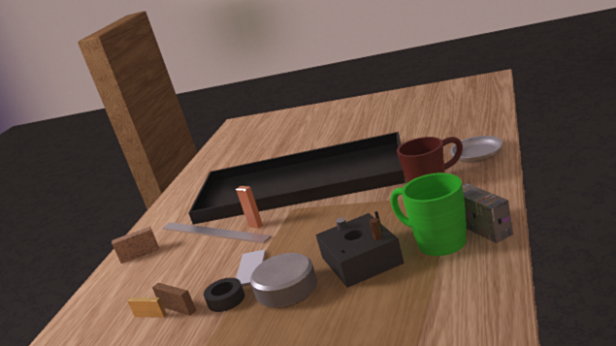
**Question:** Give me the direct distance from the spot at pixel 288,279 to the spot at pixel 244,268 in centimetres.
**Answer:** 13.2

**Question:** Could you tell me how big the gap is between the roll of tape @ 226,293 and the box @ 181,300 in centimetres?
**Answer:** 1.6

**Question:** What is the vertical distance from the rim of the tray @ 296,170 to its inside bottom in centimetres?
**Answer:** 2.0

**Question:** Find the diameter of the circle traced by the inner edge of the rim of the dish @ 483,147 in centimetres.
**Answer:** 7.7

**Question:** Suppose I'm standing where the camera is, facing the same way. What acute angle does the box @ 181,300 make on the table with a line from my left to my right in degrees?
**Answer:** 38

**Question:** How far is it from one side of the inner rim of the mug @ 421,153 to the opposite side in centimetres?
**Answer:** 6.4

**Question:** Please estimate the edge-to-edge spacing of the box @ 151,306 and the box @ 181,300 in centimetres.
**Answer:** 0.9

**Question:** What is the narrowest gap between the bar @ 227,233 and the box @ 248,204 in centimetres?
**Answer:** 1.8

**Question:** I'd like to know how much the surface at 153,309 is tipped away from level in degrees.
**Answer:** 90

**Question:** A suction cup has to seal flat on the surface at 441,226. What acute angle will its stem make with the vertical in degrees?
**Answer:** 86

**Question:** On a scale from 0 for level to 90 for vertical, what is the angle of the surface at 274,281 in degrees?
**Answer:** 2

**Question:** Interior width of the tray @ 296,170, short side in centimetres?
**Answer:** 16.3

